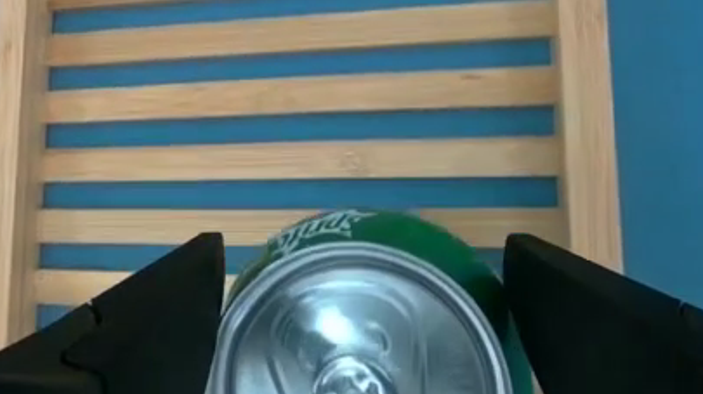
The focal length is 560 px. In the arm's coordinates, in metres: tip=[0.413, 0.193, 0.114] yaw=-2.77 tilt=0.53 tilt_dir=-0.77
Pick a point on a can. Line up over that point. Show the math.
Can: at (372, 379)
Spot straight below the gripper: (368, 258)
Offset right in the picture ≈ -0.001 m
Offset up in the picture ≈ -0.023 m
Picture right, in the arm's axes = (cos(yaw), sin(yaw)) = (cos(-2.77), sin(-2.77)) = (-0.932, -0.363)
Picture up, in the arm's axes = (-sin(yaw), cos(yaw)) = (0.363, -0.932)
Move = offset right × picture right + offset up × picture up = -0.001 × (-0.932, -0.363) + (-0.023) × (0.363, -0.932) = (-0.007, 0.022) m
Target = tip + move = (0.413, 0.193) + (-0.007, 0.022) = (0.406, 0.215) m
Distance to move = √((-0.007)² + 0.022²) = 0.023 m
Lined up already (within 0.02 m)? 0.023 ≥ 0.02, so no
